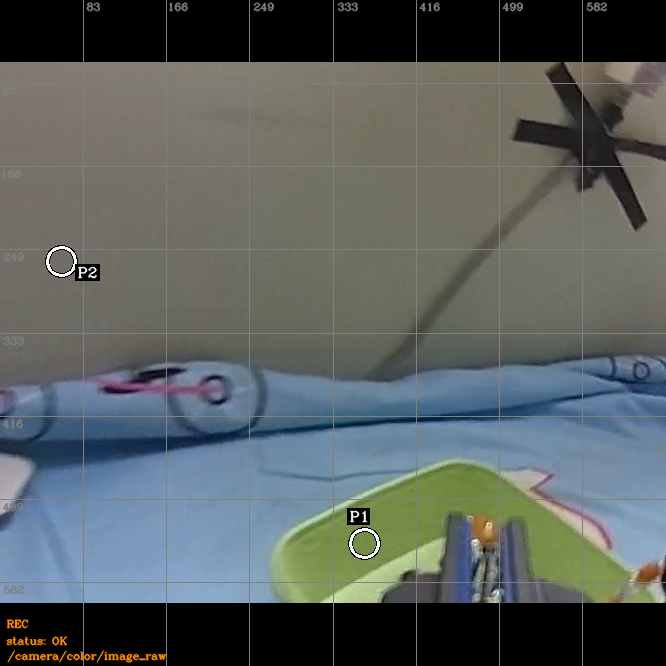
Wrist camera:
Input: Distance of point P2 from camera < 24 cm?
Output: Nope.
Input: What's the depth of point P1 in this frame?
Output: 33.9 cm.
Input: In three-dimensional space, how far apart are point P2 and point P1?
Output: 25.5 cm.
